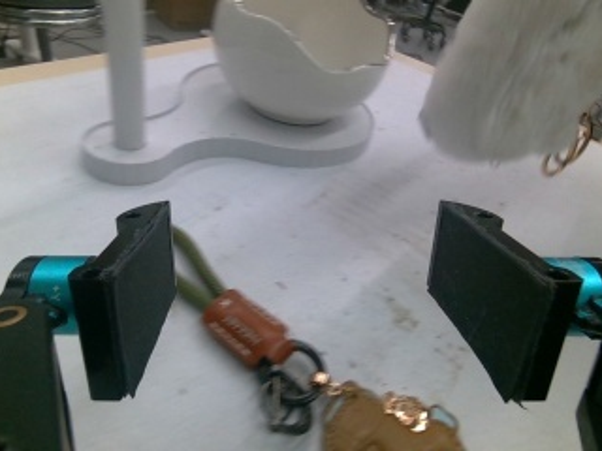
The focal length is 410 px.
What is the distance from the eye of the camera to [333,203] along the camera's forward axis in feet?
0.914

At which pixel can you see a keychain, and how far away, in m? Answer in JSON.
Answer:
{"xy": [264, 342], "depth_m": 0.168}

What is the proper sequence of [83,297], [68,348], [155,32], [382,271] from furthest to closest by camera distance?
[155,32] → [382,271] → [68,348] → [83,297]

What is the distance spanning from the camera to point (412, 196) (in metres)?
0.308

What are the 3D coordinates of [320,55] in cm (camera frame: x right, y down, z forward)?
(1.7, -15.1, 36.3)

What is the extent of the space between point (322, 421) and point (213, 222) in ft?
0.409

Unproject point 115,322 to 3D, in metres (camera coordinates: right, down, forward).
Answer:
(-0.033, 0.017, 0.071)

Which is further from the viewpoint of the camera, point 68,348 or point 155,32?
point 155,32

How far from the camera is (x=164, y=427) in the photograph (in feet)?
0.480

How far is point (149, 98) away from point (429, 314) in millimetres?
255

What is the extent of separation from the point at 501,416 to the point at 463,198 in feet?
0.582

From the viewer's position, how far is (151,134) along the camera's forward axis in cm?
27.0

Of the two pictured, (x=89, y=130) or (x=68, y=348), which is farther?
(x=89, y=130)

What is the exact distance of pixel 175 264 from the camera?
0.206 metres

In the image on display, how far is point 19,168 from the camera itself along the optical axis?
0.233 m

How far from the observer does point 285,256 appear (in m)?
0.229

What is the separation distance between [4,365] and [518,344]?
0.285 feet

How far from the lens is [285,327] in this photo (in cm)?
17.8
